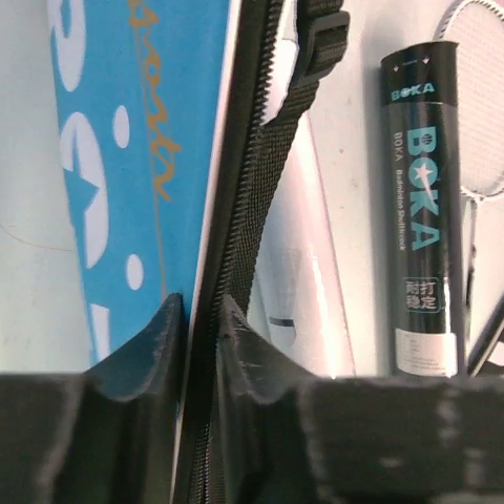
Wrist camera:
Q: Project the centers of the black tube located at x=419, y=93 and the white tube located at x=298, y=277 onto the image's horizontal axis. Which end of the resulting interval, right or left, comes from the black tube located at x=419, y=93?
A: right
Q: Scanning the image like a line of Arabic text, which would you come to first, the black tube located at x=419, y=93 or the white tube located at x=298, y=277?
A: the black tube
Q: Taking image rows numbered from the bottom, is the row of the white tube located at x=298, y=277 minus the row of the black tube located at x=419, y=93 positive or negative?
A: negative
